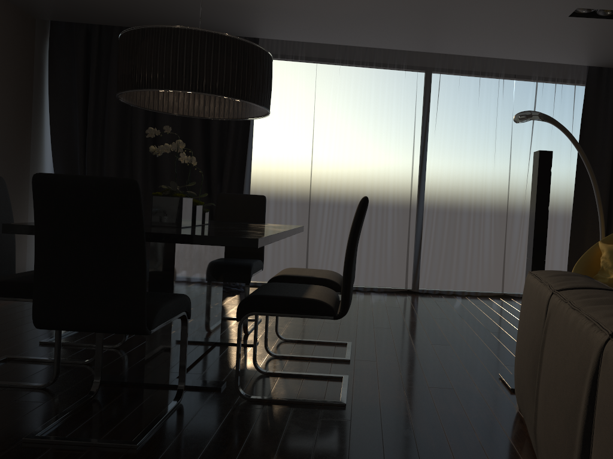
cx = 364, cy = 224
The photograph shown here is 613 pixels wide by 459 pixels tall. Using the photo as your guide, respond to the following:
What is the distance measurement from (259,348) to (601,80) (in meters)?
4.56

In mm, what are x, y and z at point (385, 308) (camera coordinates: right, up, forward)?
(196, -777, 4836)

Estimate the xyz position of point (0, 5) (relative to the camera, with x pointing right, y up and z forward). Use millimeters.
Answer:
(-3034, 1826, 4391)

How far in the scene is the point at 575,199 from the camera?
5.55 meters

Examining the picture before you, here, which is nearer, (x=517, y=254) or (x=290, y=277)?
(x=290, y=277)

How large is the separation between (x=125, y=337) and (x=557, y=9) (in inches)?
149

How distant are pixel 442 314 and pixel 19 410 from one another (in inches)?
130

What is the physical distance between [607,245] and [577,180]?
1.37 meters

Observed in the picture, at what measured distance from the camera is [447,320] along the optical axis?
4485 millimetres

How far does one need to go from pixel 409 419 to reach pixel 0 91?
14.4ft

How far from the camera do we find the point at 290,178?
5596 millimetres

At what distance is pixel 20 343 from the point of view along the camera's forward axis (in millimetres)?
3083

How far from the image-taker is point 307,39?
5.07 m

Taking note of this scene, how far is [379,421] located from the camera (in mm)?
2258

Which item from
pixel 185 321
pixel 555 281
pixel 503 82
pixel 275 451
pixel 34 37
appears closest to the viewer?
pixel 275 451

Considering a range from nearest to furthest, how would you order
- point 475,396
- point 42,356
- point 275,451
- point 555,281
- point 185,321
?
point 275,451, point 555,281, point 185,321, point 475,396, point 42,356

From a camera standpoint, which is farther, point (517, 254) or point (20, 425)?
point (517, 254)

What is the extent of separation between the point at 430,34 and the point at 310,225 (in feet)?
7.48

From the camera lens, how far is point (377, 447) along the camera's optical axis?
200 cm

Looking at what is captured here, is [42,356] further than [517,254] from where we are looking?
No

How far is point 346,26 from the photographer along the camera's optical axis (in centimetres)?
464

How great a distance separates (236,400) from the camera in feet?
7.85

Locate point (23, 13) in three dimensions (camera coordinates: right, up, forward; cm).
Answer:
(-306, 189, 472)
